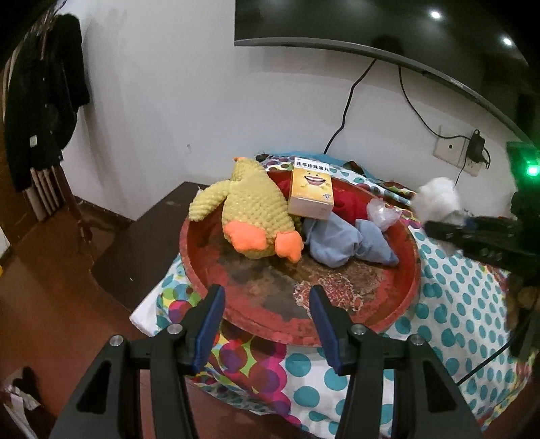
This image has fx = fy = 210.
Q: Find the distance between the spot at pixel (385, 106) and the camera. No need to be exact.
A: 15 in.
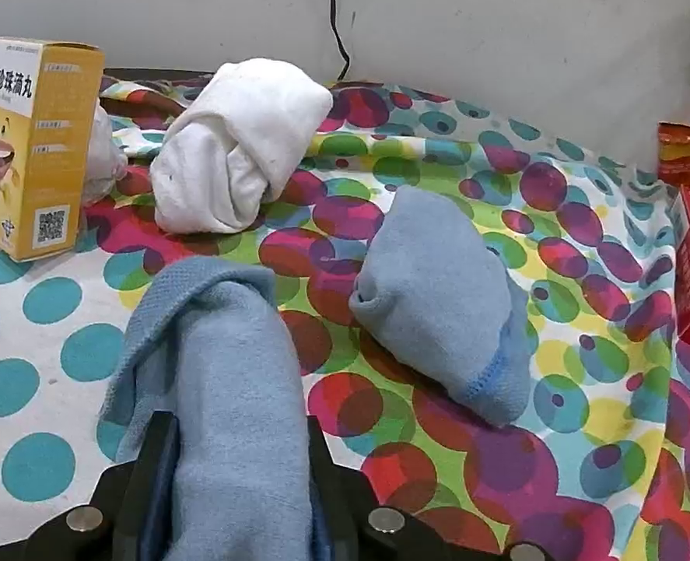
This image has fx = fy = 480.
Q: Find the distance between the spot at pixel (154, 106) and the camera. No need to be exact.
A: 10 in.
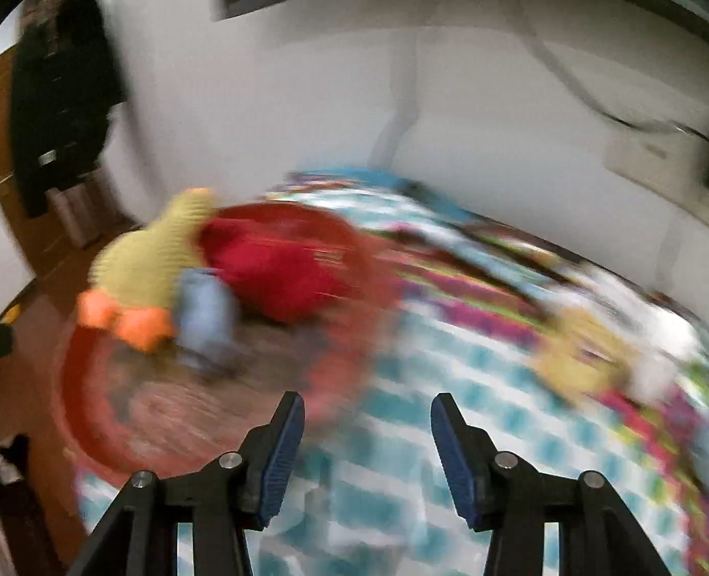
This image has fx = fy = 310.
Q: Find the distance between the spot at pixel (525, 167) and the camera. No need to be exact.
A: 12 in.
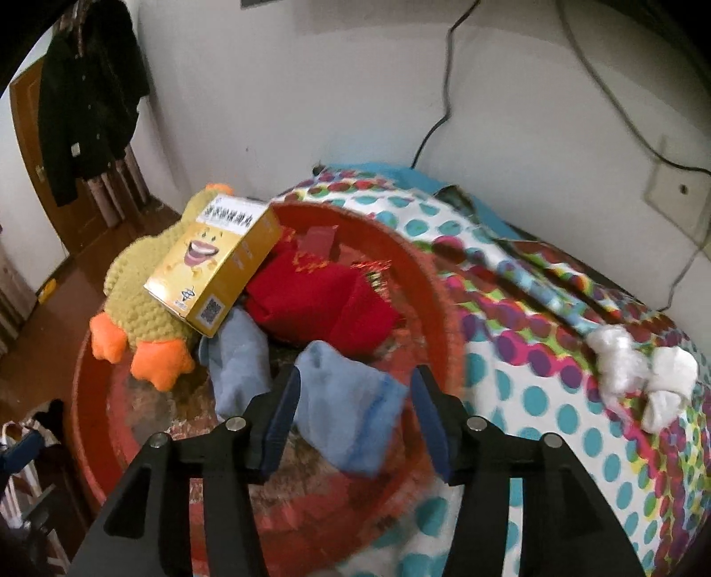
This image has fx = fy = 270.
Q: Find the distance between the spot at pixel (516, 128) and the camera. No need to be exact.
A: 9 in.
